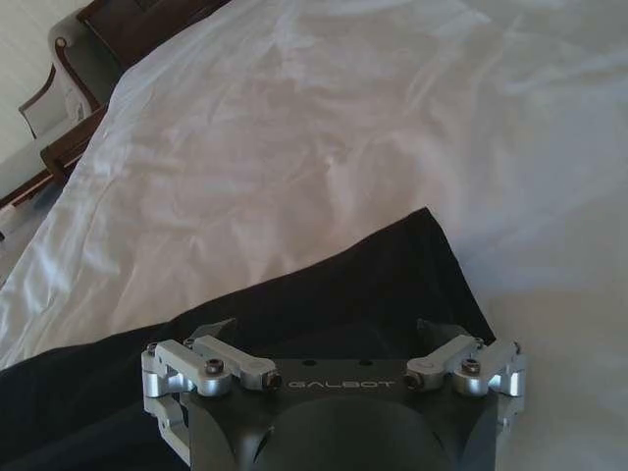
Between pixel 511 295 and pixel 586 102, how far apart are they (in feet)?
0.53

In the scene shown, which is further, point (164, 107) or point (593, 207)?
point (164, 107)

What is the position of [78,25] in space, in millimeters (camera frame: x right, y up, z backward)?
(-1577, 1463, -2597)

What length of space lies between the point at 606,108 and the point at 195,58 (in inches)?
38.83

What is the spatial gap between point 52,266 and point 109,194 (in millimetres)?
150

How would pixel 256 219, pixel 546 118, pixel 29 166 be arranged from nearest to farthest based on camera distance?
1. pixel 546 118
2. pixel 256 219
3. pixel 29 166

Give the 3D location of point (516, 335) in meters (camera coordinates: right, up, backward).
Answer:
(0.120, -0.055, -0.220)

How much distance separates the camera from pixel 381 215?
33.4 cm

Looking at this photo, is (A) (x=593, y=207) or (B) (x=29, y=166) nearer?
(A) (x=593, y=207)

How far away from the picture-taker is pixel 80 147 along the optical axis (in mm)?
1654

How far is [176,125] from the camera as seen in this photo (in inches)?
30.04

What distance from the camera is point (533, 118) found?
29.8 centimetres

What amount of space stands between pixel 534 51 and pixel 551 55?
0.03 meters

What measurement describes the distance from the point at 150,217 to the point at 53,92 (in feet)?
11.51

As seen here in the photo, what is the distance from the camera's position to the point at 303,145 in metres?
0.49

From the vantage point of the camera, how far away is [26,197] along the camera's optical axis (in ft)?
12.18

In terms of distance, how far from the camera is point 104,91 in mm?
2845

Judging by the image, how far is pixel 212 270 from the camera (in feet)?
1.34

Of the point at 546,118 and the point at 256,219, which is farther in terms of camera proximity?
the point at 256,219

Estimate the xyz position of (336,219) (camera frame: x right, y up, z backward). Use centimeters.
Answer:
(2.5, 1.9, -36.3)

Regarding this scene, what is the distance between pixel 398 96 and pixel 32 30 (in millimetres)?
3759

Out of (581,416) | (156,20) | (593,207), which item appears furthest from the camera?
(156,20)

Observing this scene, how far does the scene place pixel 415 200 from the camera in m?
0.32
